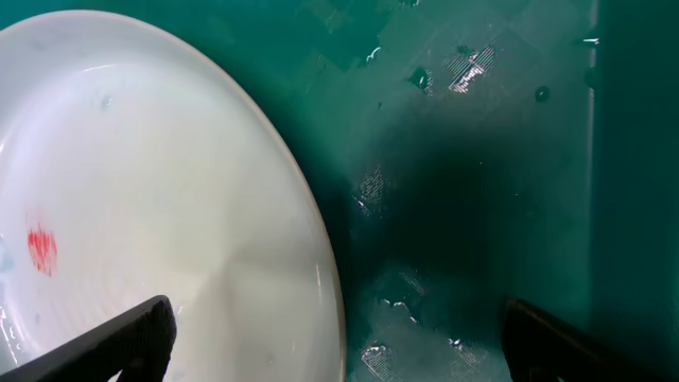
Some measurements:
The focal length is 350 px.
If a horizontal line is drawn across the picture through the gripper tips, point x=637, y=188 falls above it.
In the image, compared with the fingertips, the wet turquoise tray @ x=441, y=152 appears higher.
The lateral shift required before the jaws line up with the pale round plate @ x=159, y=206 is 6.1 centimetres left.
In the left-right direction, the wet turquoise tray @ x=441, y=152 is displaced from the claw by 3.0 centimetres right.
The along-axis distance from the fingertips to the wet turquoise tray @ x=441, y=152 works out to 2.3 centimetres.
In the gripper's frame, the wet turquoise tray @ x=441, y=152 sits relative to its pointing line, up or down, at 4.0 centimetres up.
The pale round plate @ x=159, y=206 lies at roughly 11.9 centimetres from the camera.
